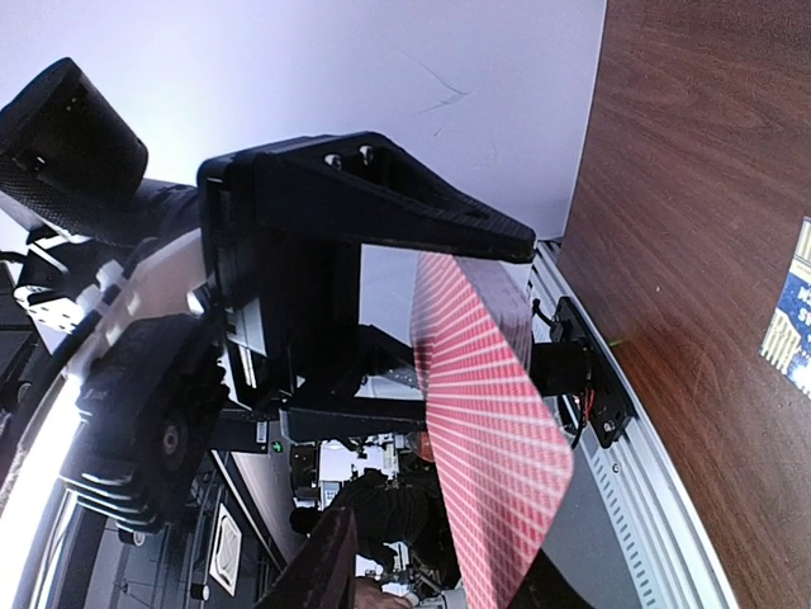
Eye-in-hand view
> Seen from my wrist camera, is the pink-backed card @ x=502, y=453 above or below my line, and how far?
up by 2.8 centimeters
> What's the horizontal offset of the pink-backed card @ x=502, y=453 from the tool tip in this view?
right by 1.6 centimeters
